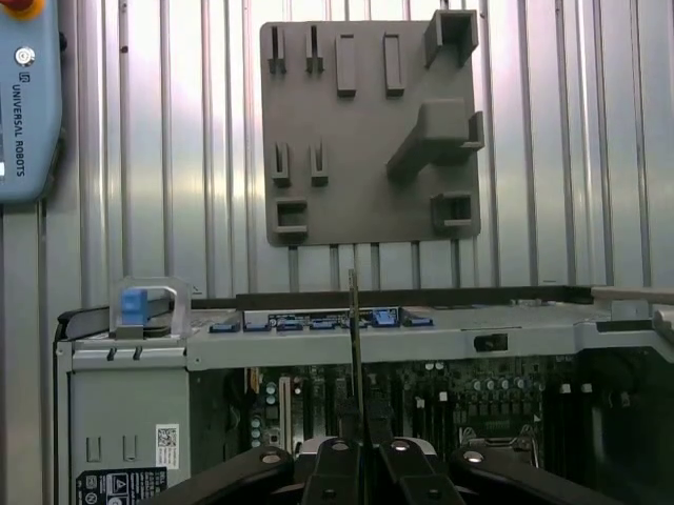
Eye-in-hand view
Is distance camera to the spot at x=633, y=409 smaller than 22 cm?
No
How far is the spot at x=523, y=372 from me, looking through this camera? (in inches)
I'd say 15.4 in.
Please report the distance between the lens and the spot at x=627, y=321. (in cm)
Depth: 26.0 cm.
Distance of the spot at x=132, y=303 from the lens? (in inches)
That's 9.3 in.
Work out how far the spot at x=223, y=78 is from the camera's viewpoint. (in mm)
It's about 407 mm away.
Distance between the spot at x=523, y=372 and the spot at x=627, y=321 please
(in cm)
Just about 14.8 cm.
